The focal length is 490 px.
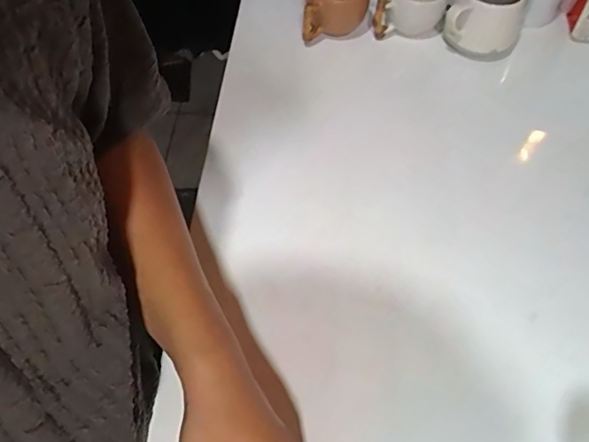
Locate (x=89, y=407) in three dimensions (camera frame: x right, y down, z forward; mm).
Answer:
(-107, 98, 262)

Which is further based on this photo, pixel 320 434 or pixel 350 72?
pixel 350 72

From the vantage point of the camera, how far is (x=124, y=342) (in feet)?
0.92

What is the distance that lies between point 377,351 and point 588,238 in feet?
1.84

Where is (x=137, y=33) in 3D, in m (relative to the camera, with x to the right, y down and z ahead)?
(-0.108, -0.129, 0.339)

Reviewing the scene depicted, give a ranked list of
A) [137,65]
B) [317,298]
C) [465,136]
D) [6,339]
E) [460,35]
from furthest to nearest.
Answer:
[465,136] > [460,35] > [317,298] > [137,65] > [6,339]

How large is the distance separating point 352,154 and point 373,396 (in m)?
0.68

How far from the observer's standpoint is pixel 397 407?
1.276ft

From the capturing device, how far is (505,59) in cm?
62.7

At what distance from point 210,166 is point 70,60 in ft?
0.94

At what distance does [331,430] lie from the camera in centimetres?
37.9

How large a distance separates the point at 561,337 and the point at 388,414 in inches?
25.32

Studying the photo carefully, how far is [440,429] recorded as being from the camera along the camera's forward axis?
0.38 m

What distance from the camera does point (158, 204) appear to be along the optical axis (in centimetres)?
35.2

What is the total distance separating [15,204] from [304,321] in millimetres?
286

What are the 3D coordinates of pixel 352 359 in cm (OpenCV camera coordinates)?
(4.9, 11.6, 41.8)

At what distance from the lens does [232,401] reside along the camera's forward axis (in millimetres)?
288

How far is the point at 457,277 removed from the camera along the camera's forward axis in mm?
1024

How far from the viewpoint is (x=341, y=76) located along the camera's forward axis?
2.927 ft

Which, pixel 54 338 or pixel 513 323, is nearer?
pixel 54 338

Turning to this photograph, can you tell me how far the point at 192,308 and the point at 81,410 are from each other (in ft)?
0.27

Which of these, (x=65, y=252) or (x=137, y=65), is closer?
(x=65, y=252)

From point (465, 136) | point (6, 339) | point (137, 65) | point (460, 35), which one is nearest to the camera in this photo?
point (6, 339)
